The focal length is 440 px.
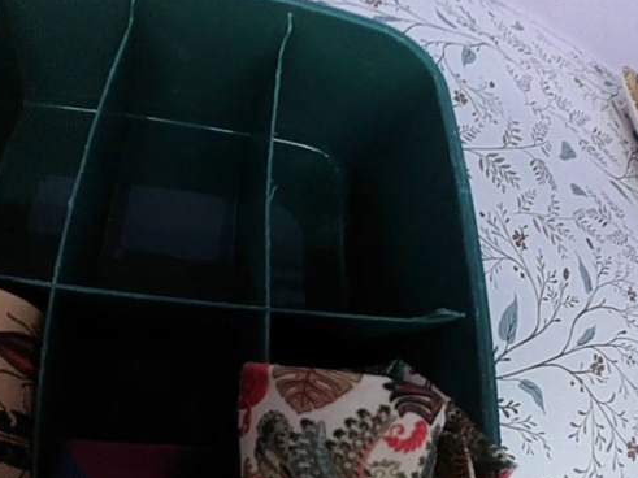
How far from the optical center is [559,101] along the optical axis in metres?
0.37

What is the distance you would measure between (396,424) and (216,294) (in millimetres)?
135

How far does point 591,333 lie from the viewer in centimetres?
26.3

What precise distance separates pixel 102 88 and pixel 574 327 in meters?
0.31

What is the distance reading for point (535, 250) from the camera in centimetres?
27.1

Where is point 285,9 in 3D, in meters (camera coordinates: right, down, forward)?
(-0.013, -0.088, 0.154)

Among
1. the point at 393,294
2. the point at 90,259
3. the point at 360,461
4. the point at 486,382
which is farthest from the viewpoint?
the point at 393,294

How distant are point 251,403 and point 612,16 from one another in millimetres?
613

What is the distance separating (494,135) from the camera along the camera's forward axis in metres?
0.30

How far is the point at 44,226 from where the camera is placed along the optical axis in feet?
0.55

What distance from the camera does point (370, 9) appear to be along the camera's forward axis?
0.31m

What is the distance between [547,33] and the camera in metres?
0.43

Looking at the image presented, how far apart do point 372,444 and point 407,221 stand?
12.1cm

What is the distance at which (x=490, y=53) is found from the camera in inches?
13.90

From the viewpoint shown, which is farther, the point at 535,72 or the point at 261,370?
the point at 535,72

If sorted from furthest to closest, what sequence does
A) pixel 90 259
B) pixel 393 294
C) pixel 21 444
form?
pixel 393 294 > pixel 90 259 > pixel 21 444

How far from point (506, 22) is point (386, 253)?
0.36 m

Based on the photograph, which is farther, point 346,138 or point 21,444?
point 346,138

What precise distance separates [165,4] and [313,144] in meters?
0.11

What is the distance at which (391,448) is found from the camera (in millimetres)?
61

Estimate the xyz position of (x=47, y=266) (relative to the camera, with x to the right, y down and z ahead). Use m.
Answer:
(-0.114, 0.010, 0.162)

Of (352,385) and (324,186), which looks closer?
(352,385)

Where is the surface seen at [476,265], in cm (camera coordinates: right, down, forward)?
(4.9, 0.8, 13.3)
